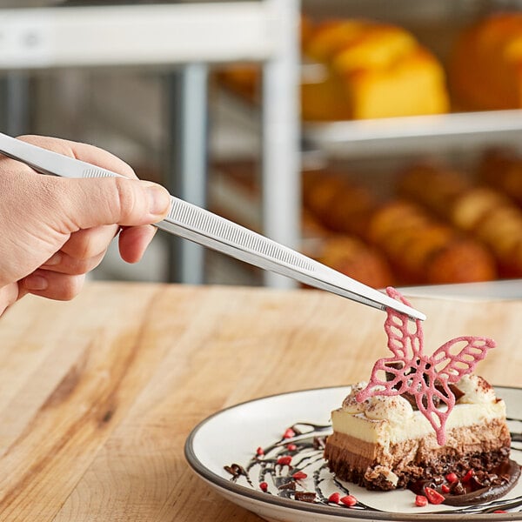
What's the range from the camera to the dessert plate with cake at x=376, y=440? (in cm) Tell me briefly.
Around 78.3 centimeters.

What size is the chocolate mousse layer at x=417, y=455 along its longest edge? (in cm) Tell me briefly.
It measures roughly 8.9 centimeters.

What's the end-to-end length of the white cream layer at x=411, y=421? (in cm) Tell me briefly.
Around 8.5 centimeters long.

